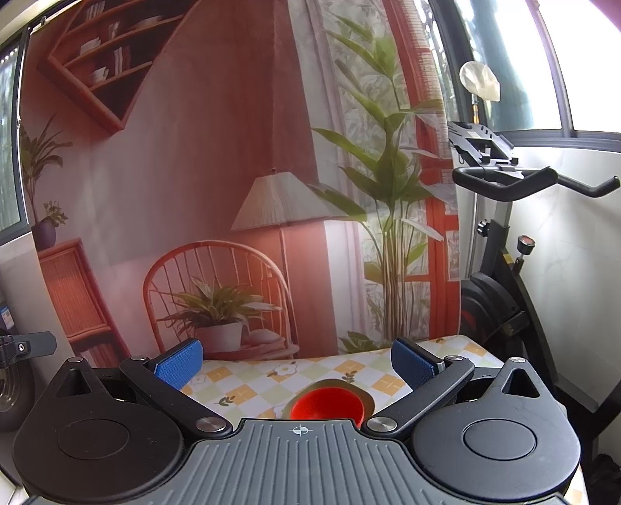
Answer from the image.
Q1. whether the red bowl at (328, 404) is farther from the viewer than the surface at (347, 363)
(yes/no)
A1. No.

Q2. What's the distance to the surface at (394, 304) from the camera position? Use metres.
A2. ~0.846 m.

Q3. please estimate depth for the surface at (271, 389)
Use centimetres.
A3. ~63.0 cm.

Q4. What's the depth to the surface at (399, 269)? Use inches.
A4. ~32.0 in.

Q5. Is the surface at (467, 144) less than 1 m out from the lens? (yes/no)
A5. Yes.

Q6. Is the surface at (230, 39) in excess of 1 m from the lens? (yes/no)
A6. No.

